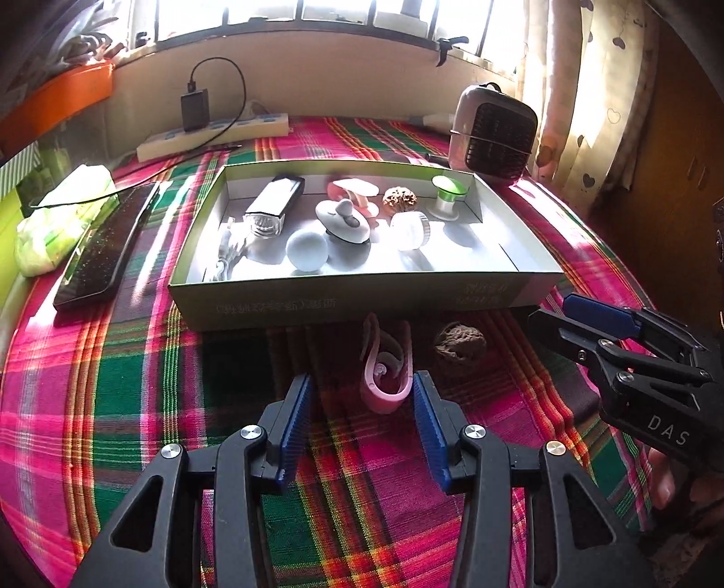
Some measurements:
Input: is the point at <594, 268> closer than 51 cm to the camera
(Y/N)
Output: Y.
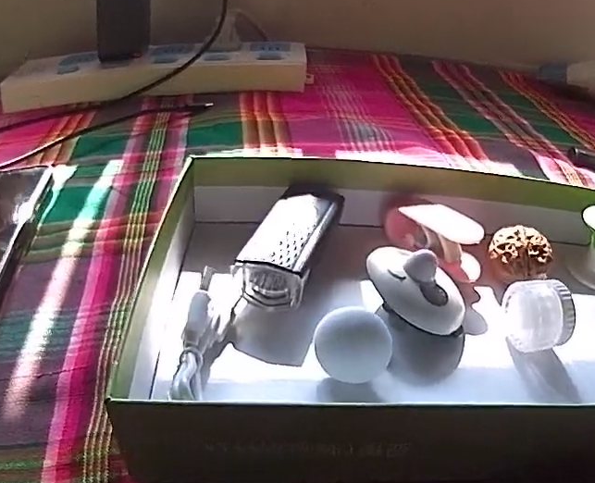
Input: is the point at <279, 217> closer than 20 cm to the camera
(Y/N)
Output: N.
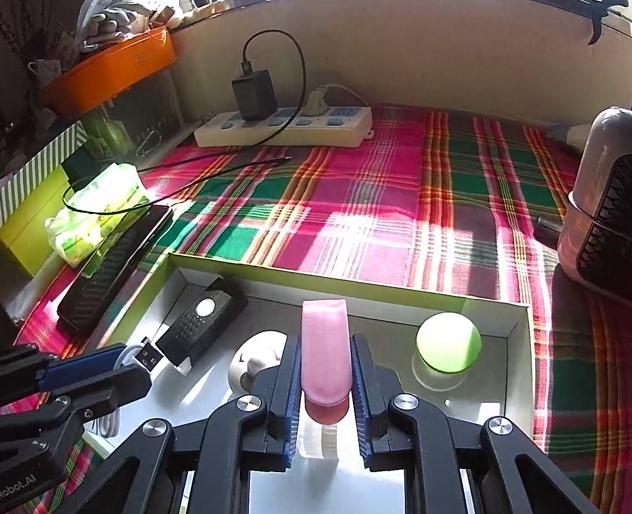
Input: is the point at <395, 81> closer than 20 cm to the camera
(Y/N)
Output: N.
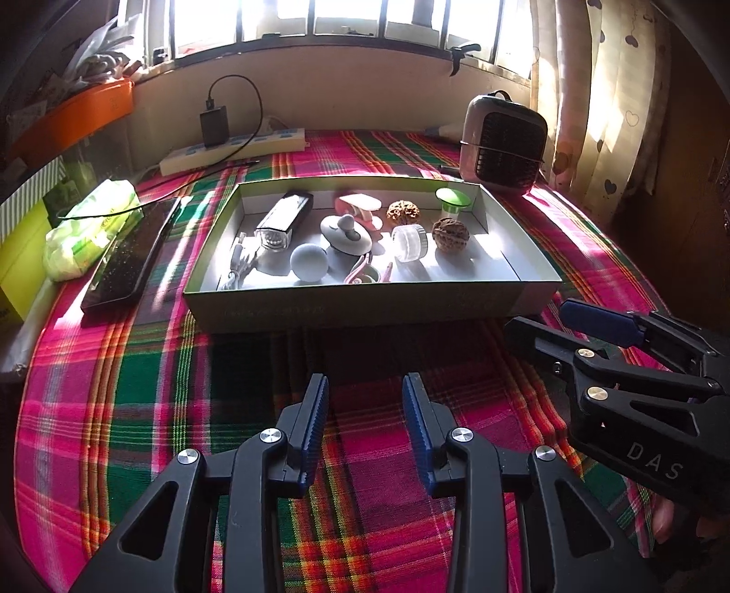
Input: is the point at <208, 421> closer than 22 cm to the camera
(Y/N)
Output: Y.
